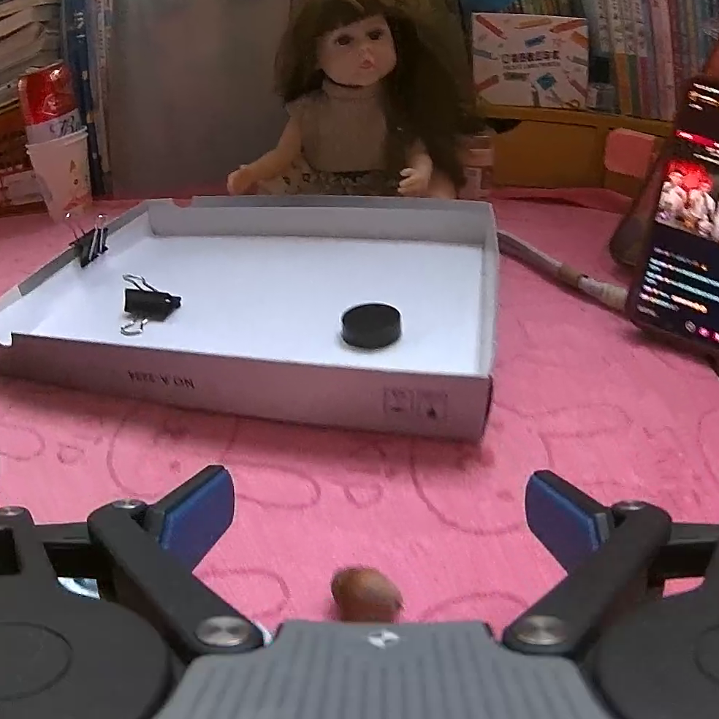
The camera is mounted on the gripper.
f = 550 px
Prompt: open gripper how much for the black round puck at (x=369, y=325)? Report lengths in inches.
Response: about 1.3 inches

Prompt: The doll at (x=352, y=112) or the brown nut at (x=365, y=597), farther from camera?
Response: the doll

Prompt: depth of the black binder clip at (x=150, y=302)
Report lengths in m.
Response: about 0.326 meters

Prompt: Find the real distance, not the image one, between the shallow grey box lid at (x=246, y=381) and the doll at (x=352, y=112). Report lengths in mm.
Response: about 310 millimeters

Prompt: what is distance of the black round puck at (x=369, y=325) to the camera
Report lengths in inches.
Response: about 11.9 inches

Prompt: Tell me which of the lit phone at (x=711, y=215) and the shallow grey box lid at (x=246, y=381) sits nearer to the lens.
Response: the shallow grey box lid

